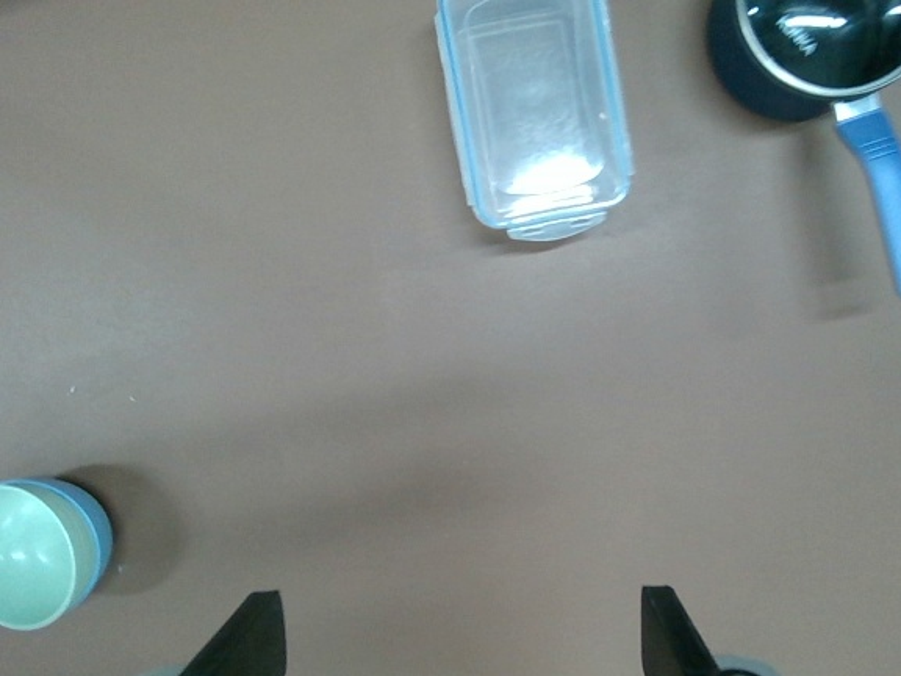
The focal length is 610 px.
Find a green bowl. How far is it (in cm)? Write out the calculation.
Pixel: (28, 554)
Opposite edges: (57, 479), (57, 618)
Size in pixels = 618 - 479 = 139 px
True size ≈ 12.3 cm
Depth = focal length * true size / size in pixels = 610 * 12.3 / 139 = 54.0 cm
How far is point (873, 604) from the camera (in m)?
0.601
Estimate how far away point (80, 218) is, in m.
0.573
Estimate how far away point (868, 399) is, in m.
0.579
